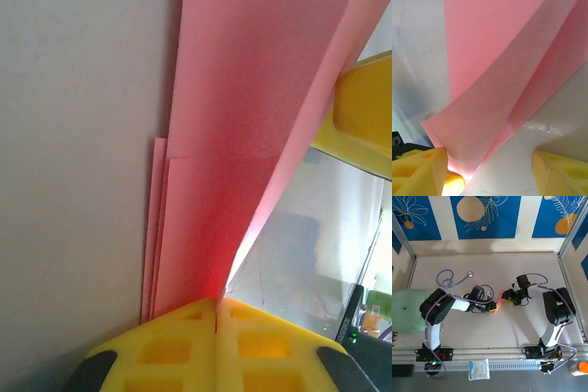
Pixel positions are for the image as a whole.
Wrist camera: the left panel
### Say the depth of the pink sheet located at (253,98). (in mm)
78 mm

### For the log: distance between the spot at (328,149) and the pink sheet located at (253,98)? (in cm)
7.3 cm

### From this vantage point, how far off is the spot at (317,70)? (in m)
0.076 m

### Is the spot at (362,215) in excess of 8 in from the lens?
yes

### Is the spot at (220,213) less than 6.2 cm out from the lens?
no

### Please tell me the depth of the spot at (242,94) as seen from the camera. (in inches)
3.1 in

